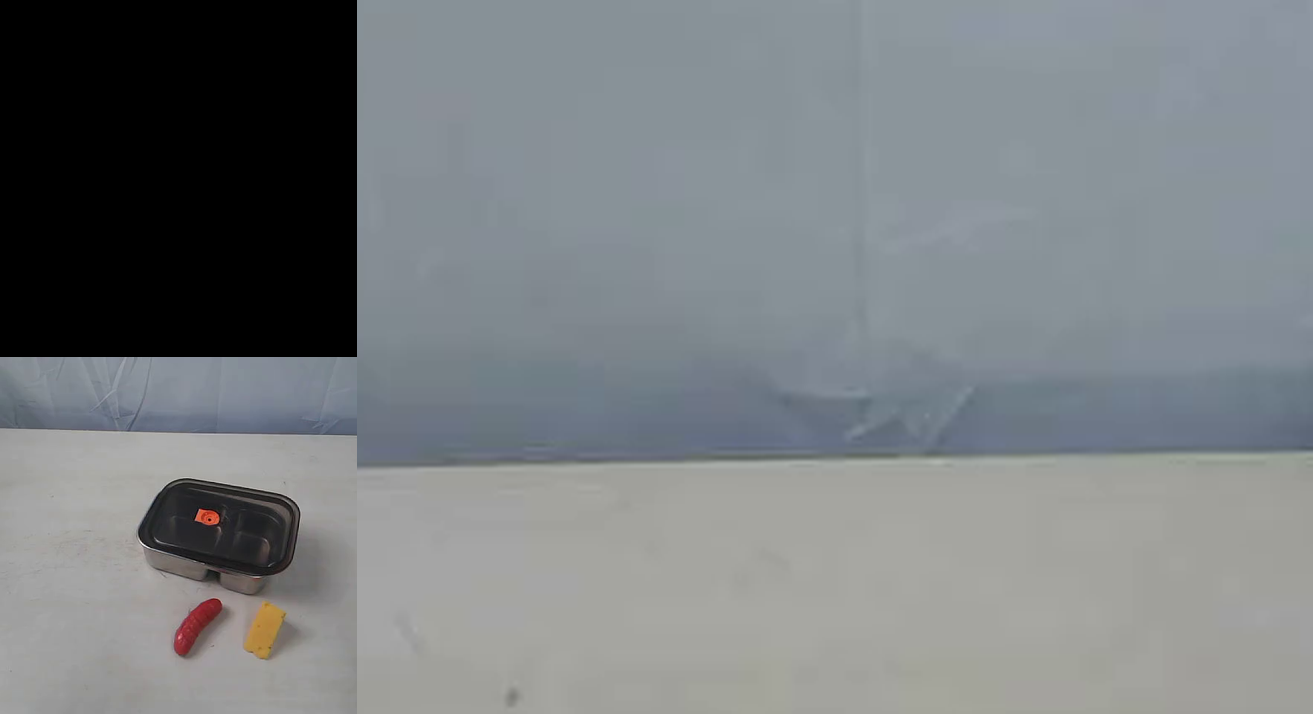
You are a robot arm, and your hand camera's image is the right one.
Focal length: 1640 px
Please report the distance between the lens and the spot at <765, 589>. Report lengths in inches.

around 23.4 inches

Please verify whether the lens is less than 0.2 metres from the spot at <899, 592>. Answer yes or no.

no

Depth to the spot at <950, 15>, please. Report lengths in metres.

around 0.681 metres

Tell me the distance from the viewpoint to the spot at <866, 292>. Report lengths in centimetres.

around 72.6 centimetres

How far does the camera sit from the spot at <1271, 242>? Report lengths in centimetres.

around 72.0 centimetres

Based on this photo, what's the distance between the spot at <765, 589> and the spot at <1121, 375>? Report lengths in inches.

around 8.9 inches

